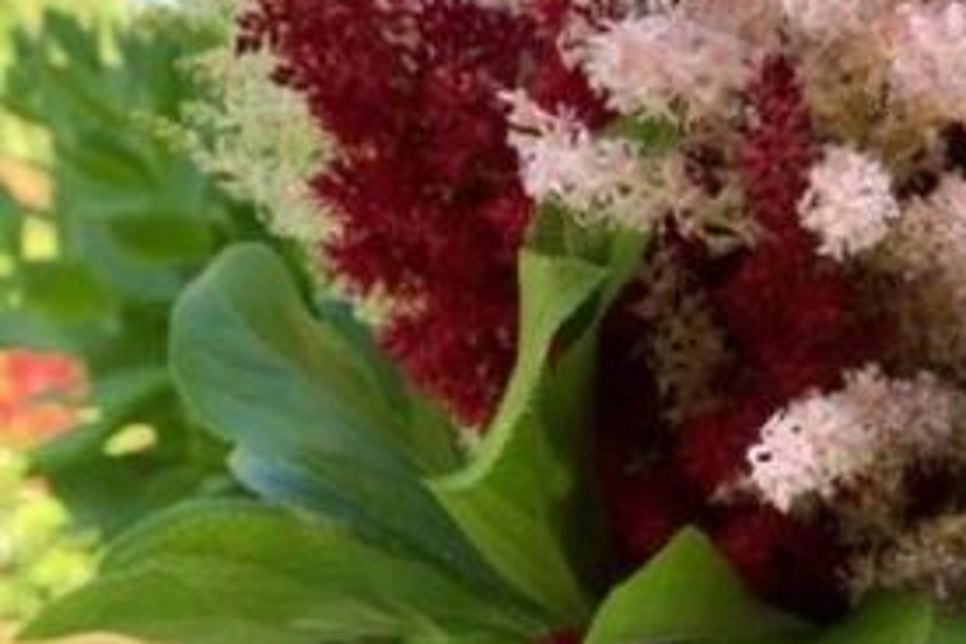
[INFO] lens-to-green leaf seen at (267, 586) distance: 26.7 inches
